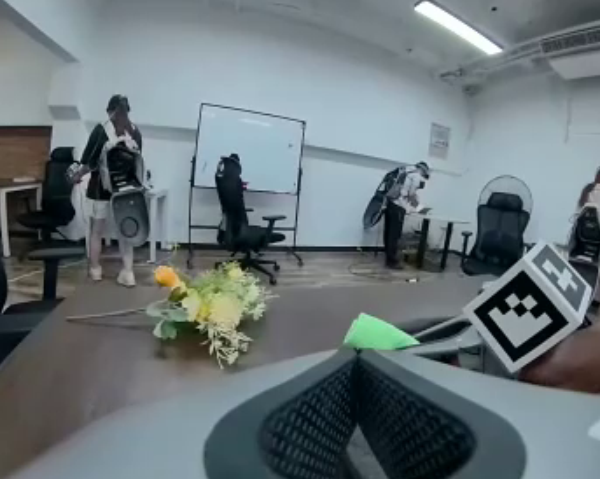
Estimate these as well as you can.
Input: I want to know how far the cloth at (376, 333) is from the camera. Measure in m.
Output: 0.29 m
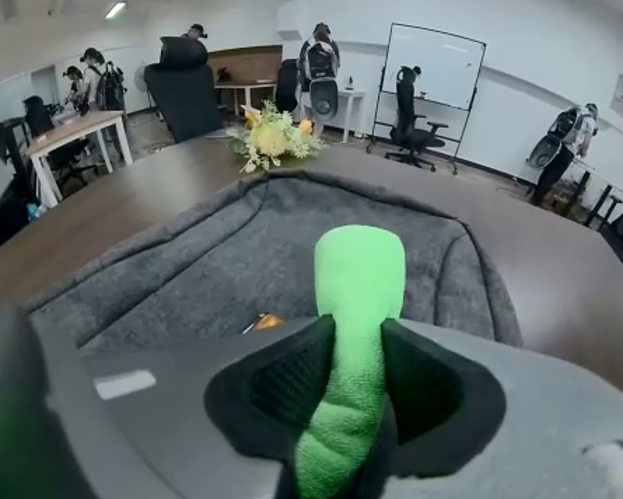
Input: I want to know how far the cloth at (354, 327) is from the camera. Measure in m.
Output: 0.10 m
